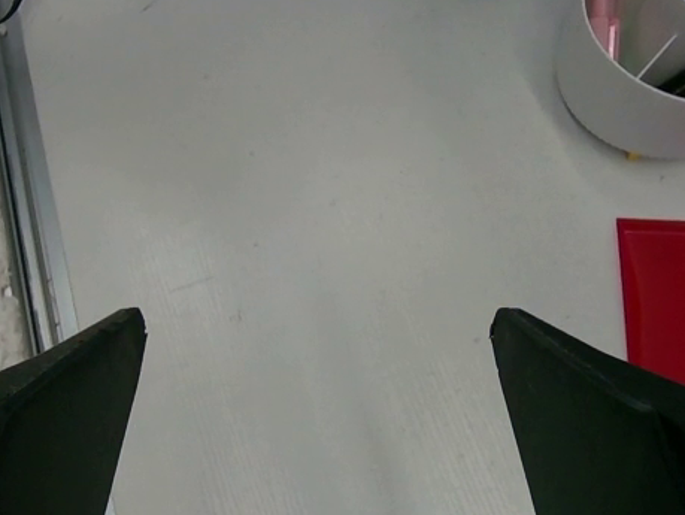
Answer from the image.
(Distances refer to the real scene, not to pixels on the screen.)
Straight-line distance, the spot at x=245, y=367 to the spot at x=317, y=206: 12.9cm.
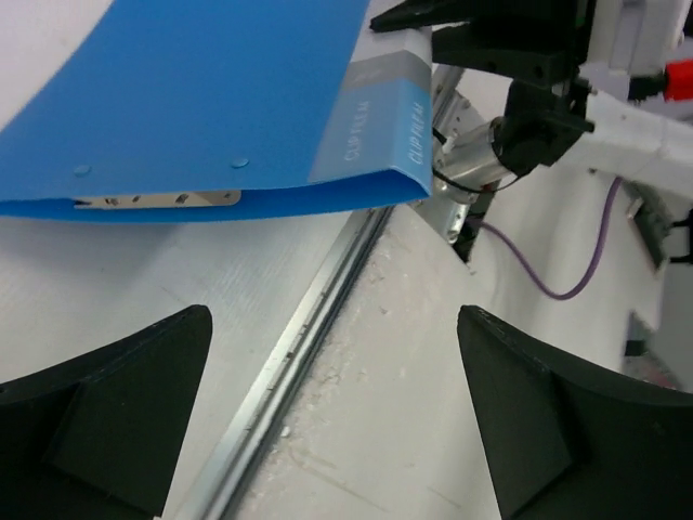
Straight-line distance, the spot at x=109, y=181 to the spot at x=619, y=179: 86.6cm.
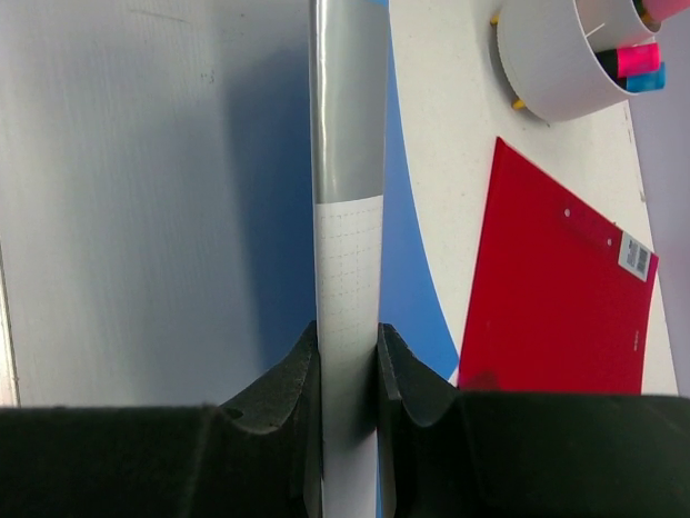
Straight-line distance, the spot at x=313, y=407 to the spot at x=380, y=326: 6.0cm.
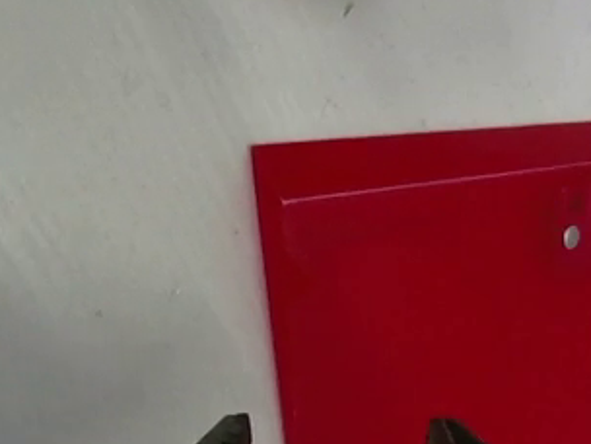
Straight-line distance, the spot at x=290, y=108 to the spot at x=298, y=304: 5.1cm.
